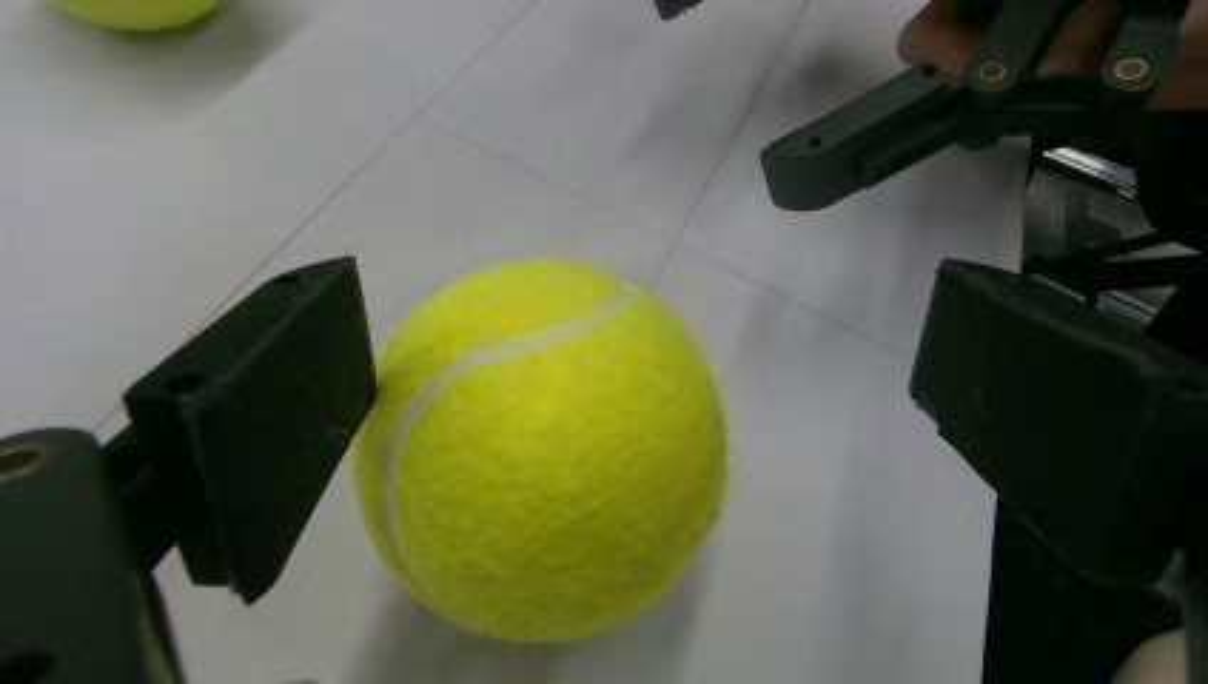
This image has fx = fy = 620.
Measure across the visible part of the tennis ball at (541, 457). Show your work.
Physical span ≈ 5.7 cm
Endpoints: (454, 283), (622, 620)
Span in the image = √((622 - 454)² + (620 - 283)²) = 377 px
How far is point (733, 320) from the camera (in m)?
0.18
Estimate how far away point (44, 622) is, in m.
0.04
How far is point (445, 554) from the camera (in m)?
0.09
